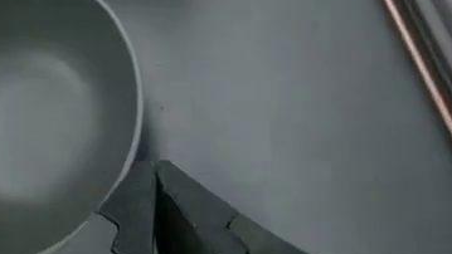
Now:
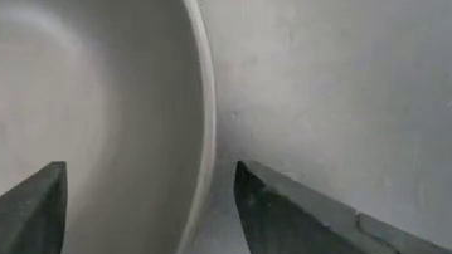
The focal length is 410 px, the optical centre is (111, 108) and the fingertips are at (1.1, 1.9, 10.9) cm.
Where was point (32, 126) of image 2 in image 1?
[46, 136]
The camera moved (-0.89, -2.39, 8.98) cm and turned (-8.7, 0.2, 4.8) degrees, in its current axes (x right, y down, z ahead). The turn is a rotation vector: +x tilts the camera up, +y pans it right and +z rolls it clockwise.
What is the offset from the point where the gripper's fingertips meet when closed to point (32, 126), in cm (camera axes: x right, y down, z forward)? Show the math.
Same point in image 1: (46, 136)
Lens distortion: small
Without the rotation = (46, 136) rotated by (8.7, -0.2, -4.8) degrees = (44, 79)
Disparity in y = 79 - 126 = -47 px
Pixels from centre = 79 - 108 = -29 px
Depth = (focal length × move down - pixels from centre × move ahead) / disparity = (410 × (-2.39) - (-29) × 8.98) / (-47) = (-979.9 - (-260.42)) / (-47) = -719.48 / (-47) = 15.3 cm
Right of the camera = (x - centre x) × depth / focal length = (32 - 111) × 15.3 / 410 = -2.9 cm
Down from the camera = (y - centre y) × depth / focal length = (126 - 108) × 15.3 / 410 = 0.7 cm
Offset = (right, down, depth) - fingertips = (-2.9, 0.7, 15.3) - (1.1, 1.9, 10.9) = (-4.0, -1.2, 4.4) cm
Between the fingers? no
